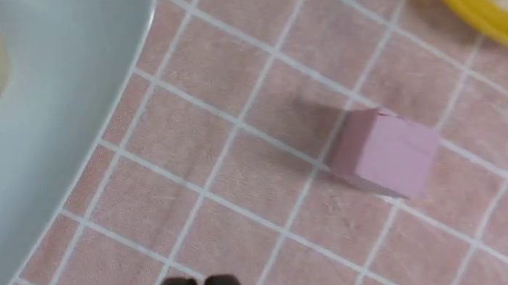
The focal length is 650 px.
Please work out how wide the pink cube at x=383, y=154 is.

~4.7 centimeters

Depth of the pink cube at x=383, y=154 from the viewer?

~30.7 centimeters

